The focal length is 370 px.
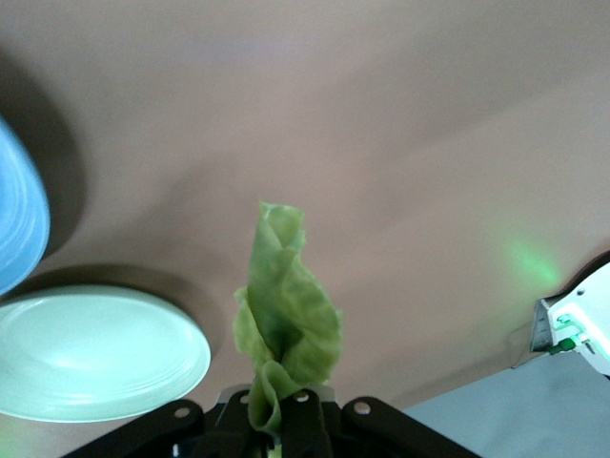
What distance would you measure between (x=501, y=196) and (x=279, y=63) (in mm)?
233

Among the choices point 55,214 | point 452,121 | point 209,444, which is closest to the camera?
point 209,444

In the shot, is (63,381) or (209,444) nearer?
(209,444)

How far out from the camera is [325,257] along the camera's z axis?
1.077ft

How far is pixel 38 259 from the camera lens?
230 mm

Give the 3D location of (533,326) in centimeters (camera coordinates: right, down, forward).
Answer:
(32.3, 13.7, 52.2)

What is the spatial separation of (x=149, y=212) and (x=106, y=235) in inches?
1.46

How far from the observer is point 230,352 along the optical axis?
15.41 inches

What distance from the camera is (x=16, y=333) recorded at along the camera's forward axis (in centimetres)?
29.5

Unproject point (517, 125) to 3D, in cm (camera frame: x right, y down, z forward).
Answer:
(16.2, -8.1, 28.3)

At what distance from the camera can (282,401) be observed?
11.6cm

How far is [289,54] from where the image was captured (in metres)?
0.213

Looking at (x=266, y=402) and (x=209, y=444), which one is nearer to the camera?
(x=209, y=444)

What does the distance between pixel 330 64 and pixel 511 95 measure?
0.140 metres

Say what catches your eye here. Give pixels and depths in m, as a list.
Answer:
- mint plate (96,354): 0.332 m
- lettuce (287,316): 0.131 m

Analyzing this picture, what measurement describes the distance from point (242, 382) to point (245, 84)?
1.143 feet

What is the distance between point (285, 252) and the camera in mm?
133

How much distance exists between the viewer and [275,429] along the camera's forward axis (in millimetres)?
106
